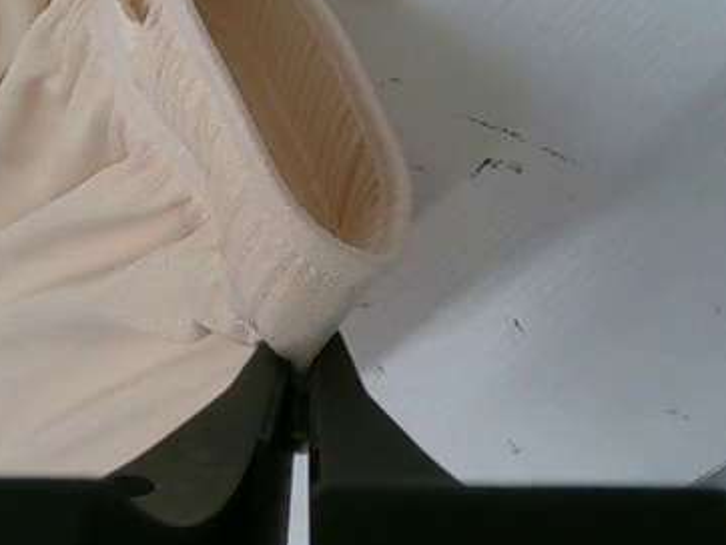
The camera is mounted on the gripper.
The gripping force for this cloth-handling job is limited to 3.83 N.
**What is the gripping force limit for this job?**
3.83 N

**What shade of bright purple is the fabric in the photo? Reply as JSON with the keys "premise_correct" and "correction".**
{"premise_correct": false, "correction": "The fabric is cream or pale beige, not bright purple."}

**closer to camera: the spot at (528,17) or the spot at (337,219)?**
The spot at (337,219)

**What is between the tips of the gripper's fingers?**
The edge of the fabric's band

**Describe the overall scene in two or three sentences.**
A dark two-fingered gripper is at the edge of a piece of cream fabric, where a ribbed band stands open in a loop. The fabric lies in soft folds across the left side. Behind it is a pale, whitish surface with scattered dark scuffs and a soft shadow.

